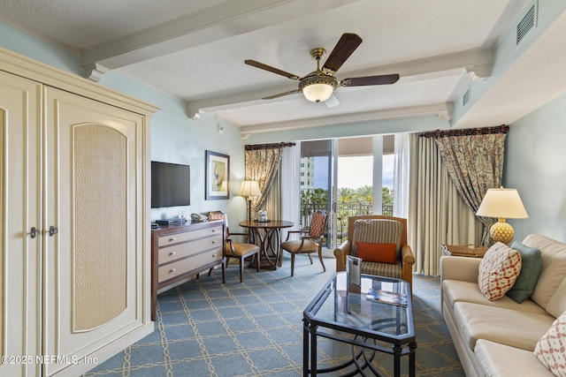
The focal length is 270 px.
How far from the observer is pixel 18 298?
155cm

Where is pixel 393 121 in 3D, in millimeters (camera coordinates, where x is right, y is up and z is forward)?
(1675, 1022, 4137)

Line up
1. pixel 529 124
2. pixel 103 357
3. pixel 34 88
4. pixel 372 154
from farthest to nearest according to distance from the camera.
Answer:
1. pixel 372 154
2. pixel 529 124
3. pixel 103 357
4. pixel 34 88

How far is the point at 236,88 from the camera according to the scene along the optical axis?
10.8 ft

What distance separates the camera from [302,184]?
5230 mm

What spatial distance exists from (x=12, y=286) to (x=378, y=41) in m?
2.97

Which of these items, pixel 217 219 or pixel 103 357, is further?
pixel 217 219

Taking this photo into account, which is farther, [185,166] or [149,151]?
[185,166]

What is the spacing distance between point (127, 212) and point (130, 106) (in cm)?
86

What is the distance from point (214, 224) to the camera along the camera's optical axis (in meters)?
3.55

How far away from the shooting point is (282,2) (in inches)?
63.0

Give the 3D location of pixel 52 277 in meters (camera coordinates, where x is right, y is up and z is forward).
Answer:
(-1.45, -0.56, 1.71)

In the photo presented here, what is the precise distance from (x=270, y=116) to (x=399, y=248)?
279 cm

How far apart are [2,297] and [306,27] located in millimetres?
2539

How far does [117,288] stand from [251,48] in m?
2.24

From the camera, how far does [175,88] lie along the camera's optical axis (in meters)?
3.31

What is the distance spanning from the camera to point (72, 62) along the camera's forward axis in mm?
2414

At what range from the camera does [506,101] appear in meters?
2.61

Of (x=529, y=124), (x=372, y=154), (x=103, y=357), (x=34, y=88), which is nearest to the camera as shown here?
(x=34, y=88)

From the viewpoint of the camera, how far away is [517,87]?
225cm

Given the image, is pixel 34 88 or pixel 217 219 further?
pixel 217 219

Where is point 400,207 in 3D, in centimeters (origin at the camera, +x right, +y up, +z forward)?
(187, -31, 433)

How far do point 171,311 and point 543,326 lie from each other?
3.04m
